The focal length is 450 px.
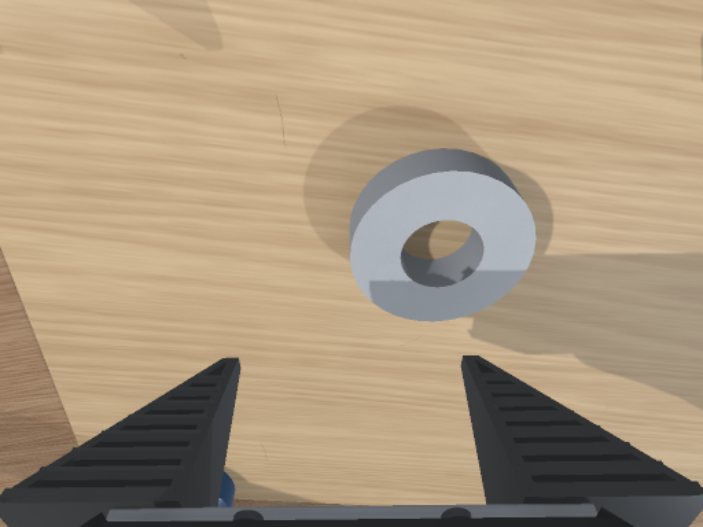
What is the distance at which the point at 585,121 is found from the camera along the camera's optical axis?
164 mm

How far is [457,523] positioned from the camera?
0.070 meters

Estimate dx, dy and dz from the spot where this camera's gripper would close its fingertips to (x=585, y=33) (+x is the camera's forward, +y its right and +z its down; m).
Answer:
(0.021, 0.075, -0.101)

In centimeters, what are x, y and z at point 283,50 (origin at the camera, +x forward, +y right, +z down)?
(14.7, -2.2, -6.9)

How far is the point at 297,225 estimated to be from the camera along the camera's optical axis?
18.8 centimetres

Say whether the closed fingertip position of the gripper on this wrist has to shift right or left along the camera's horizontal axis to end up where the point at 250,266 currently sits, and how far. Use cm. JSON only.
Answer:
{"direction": "left", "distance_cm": 4.4}

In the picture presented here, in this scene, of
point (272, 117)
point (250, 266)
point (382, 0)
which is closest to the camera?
point (382, 0)

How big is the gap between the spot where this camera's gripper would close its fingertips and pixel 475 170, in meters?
0.079

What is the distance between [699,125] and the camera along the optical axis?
0.543 feet

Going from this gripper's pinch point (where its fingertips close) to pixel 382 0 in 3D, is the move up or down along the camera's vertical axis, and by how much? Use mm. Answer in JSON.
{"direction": "up", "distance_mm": 108}

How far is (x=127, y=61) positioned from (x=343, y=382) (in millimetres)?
180

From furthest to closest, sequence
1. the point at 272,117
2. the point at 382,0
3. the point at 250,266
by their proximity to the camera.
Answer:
the point at 250,266
the point at 272,117
the point at 382,0

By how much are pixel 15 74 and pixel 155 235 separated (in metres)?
0.071

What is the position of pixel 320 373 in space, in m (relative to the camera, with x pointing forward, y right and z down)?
(0.245, -0.017, 0.060)

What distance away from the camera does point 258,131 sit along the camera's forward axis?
16.3 cm

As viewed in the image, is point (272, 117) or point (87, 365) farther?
point (87, 365)

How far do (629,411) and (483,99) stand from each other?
0.220 metres

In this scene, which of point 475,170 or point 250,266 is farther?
point 250,266

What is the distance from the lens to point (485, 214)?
164 millimetres

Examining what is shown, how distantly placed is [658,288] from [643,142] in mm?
80

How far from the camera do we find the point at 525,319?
0.223 metres

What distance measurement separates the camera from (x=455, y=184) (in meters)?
0.157

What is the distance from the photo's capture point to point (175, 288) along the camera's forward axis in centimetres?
20.7

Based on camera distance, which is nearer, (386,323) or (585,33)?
(585,33)

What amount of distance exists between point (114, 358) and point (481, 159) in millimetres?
203

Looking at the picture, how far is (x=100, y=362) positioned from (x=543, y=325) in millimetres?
227

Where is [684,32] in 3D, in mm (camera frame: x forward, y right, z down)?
(146, 107, -75)
